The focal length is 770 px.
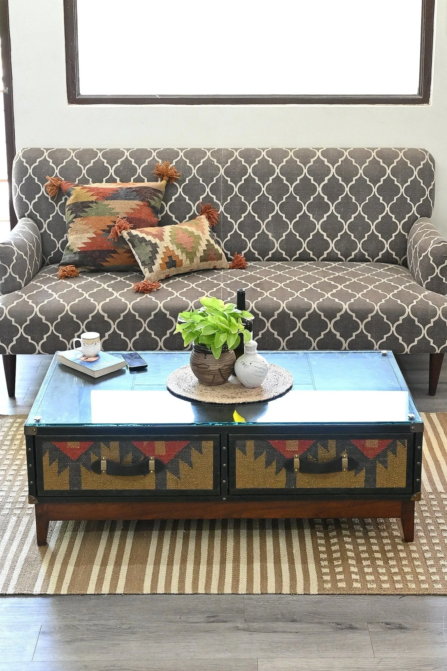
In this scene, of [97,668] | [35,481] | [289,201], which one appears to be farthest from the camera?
[289,201]

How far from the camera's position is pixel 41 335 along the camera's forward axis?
316 centimetres

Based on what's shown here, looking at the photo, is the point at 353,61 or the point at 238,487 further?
the point at 353,61

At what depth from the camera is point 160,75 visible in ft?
12.7

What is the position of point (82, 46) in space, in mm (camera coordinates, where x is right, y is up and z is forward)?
(-701, 1441, 3854)

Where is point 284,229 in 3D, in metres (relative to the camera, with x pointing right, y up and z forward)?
(0.29, 0.51, 3.70)

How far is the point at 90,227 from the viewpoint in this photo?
11.4 ft

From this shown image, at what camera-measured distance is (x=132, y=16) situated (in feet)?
12.6

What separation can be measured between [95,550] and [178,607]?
352 millimetres

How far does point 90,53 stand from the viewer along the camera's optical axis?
152 inches

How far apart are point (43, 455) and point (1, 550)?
1.06 ft

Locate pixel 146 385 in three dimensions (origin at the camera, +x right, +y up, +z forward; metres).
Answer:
(-0.24, -0.16, 2.44)

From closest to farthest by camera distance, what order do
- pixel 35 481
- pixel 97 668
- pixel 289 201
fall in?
1. pixel 97 668
2. pixel 35 481
3. pixel 289 201

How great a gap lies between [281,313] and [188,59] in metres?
1.52

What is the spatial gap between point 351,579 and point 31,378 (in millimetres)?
1865

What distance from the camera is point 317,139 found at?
12.7 feet

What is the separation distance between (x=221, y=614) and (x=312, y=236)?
84.1 inches

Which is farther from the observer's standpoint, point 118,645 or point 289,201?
point 289,201

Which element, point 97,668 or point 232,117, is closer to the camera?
point 97,668

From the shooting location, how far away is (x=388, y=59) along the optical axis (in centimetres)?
387

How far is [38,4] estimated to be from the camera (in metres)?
3.73

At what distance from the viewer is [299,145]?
3881mm

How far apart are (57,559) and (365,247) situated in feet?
7.13
